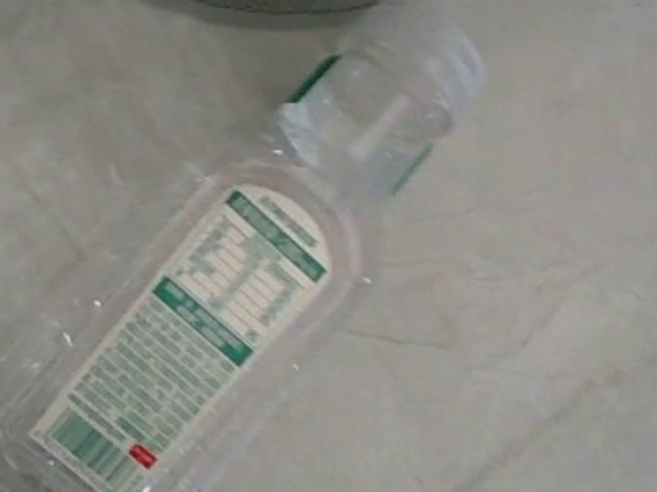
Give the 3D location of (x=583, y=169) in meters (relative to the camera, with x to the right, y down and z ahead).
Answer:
(0.088, -0.026, 0.277)

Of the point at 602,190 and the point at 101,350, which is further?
the point at 602,190

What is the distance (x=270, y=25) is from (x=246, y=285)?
10.1 centimetres

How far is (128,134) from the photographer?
0.240 m

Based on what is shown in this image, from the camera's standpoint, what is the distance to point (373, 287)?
0.843 ft

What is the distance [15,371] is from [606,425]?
189 mm

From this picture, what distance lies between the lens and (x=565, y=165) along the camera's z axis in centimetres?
27.5

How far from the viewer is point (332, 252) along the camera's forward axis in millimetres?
195

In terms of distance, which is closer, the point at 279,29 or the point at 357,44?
the point at 357,44

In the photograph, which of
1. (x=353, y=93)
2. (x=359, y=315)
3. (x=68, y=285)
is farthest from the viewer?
(x=359, y=315)

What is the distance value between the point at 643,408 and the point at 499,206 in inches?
3.38

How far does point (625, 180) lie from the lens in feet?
0.921

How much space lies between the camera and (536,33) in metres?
0.275

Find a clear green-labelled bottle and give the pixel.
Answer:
[200,344]

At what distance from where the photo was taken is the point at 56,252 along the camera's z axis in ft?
0.766

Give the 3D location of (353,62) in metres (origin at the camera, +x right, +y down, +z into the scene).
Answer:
(0.007, -0.050, 0.216)

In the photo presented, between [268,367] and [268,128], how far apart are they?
0.077m

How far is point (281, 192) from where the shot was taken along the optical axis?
191mm
